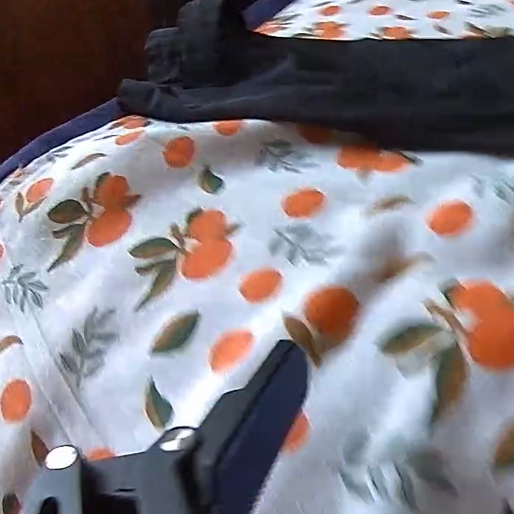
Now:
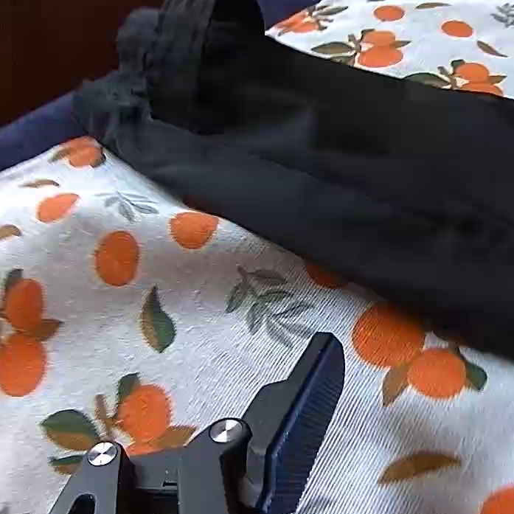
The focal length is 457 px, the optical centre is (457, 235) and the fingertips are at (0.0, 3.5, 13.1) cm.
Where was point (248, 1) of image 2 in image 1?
[237, 7]
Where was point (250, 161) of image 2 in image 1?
[258, 88]
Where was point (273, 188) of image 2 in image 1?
[276, 98]
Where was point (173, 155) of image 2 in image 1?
[204, 100]
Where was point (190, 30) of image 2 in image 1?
[206, 24]
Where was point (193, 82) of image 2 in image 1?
[213, 53]
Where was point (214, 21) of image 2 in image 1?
[222, 15]
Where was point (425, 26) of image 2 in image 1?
[358, 13]
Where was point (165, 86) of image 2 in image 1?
[192, 63]
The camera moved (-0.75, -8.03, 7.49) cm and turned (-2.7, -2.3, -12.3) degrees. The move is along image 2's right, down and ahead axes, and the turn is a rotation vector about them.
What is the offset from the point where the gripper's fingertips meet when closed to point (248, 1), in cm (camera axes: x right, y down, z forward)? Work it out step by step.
Match in image 1: (237, 7)
Lens distortion: too large to triangulate
Depth by eye: about 16.7 cm
Right of the camera: about -9.2 cm
Down from the camera: about -10.3 cm
Offset = (right, down, depth) - fingertips = (-9.2, -10.3, 16.7) - (0.0, 3.5, 13.1) = (-9.2, -13.8, 3.6) cm
Between the fingers? no
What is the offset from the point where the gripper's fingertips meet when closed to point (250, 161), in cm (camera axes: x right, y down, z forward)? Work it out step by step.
Match in image 1: (258, 88)
Lens distortion: too large to triangulate
Depth by eye: about 14.7 cm
Right of the camera: about -7.3 cm
Down from the camera: about -2.6 cm
Offset = (right, down, depth) - fingertips = (-7.3, -2.6, 14.7) - (0.0, 3.5, 13.1) = (-7.3, -6.1, 1.6) cm
Between the fingers? no
